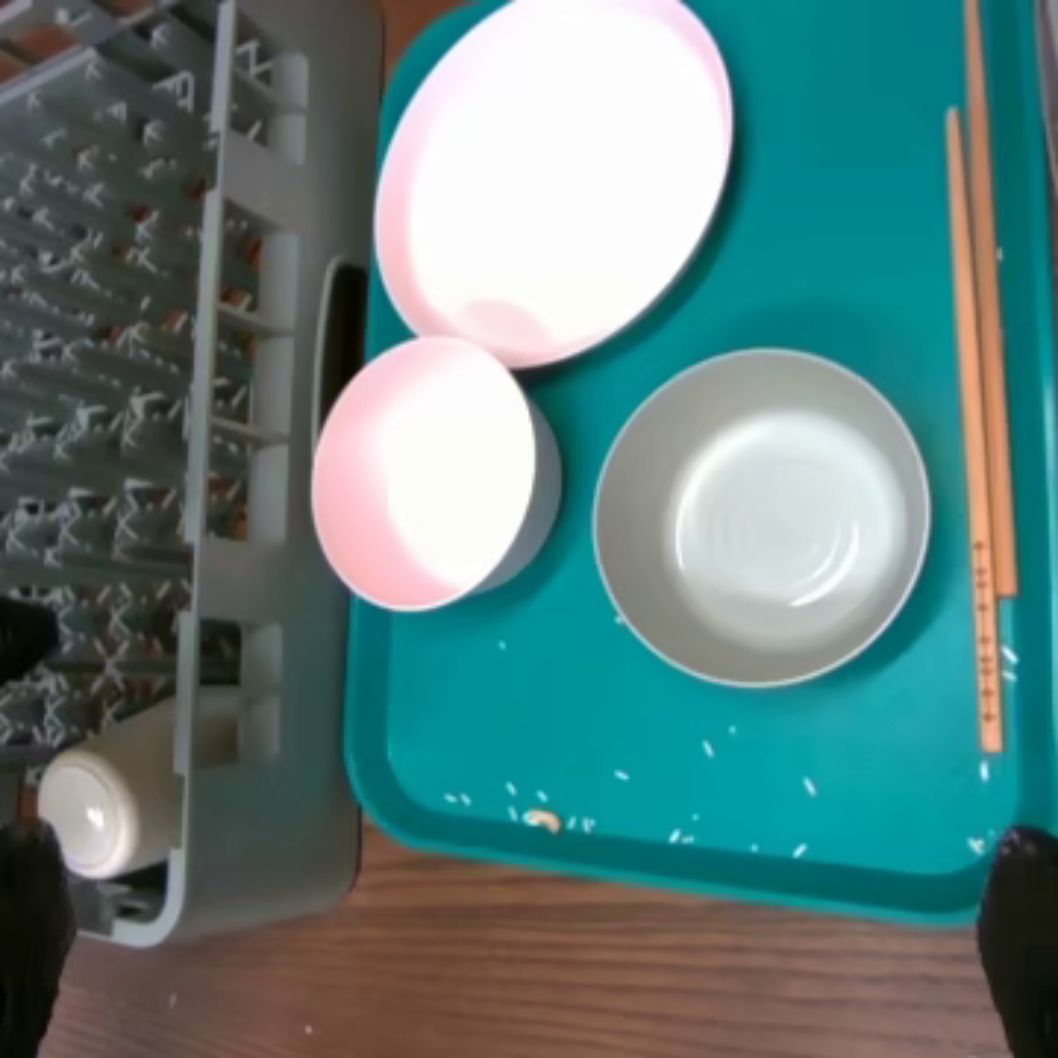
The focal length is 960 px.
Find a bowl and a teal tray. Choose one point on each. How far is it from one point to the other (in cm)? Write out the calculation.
Bowl: pixel (433, 456), depth ~ 45.3 cm
Teal tray: pixel (512, 700), depth ~ 42.8 cm
Offset in the image plane ~ 11.7 cm
Depth offset = 45.3 - 42.8 = 2.5 cm
Total distance = sqrt(offset in the image plane**2 + depth offset**2) = sqrt(11.7**2 + 2.5**2) = 12.0 cm
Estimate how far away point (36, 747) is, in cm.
55.5
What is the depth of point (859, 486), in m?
0.36
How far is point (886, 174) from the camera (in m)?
0.38
